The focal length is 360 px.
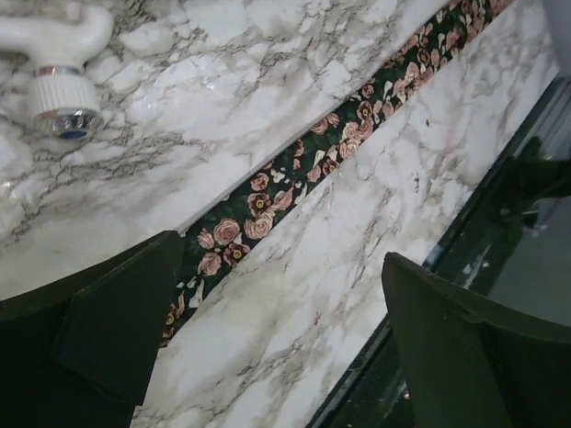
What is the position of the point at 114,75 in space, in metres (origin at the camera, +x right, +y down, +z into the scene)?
(-0.123, -0.099, 0.259)

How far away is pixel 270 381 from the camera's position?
0.336 m

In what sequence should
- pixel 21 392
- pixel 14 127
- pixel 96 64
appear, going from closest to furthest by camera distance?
pixel 21 392 → pixel 14 127 → pixel 96 64

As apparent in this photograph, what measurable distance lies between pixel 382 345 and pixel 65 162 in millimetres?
376

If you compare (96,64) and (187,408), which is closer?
(96,64)

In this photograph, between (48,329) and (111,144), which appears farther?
(111,144)

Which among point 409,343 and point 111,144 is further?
point 111,144

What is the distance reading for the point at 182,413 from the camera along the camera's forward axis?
0.289m

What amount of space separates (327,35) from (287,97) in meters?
0.090

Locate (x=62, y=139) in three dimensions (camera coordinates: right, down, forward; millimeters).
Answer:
(-150, -50, 241)

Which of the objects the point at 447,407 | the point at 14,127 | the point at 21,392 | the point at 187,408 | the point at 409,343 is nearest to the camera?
the point at 21,392

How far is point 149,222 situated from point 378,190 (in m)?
0.257

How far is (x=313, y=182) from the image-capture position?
0.358 metres

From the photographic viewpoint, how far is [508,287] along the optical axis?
0.594m

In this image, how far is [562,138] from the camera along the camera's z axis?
2.341 feet

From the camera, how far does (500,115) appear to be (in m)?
0.581

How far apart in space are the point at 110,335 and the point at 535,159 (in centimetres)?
75.6

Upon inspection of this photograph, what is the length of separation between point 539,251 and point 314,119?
560 mm

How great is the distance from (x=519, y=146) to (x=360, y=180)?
15.60 inches

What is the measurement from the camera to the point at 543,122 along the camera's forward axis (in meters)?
0.667

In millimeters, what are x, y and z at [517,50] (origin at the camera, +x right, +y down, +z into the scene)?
(399, -281, 611)

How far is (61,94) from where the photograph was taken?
20.8 centimetres

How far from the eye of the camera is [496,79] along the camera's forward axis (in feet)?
1.875
